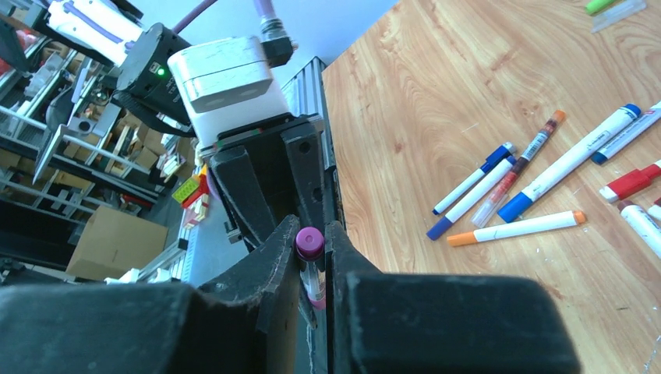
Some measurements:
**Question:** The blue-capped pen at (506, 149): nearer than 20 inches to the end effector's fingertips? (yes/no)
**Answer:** Yes.

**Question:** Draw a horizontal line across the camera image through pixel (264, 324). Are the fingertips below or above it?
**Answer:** Above.

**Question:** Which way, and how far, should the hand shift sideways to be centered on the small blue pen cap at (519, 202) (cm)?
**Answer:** 18.9 to the right

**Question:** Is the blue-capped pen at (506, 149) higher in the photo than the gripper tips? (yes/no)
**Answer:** Yes.

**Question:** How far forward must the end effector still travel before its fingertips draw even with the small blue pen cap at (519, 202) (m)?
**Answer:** 0.109

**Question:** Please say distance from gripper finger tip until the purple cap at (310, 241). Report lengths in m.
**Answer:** 0.034

